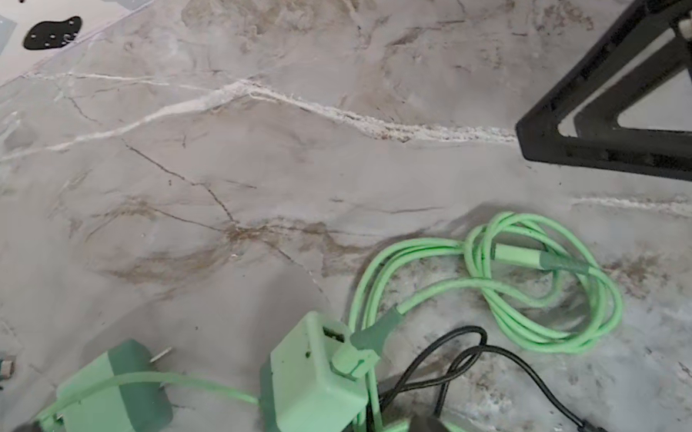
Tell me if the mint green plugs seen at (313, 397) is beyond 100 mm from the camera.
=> yes
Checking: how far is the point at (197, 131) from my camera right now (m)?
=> 0.327 m
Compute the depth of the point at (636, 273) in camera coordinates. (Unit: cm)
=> 29.3 cm
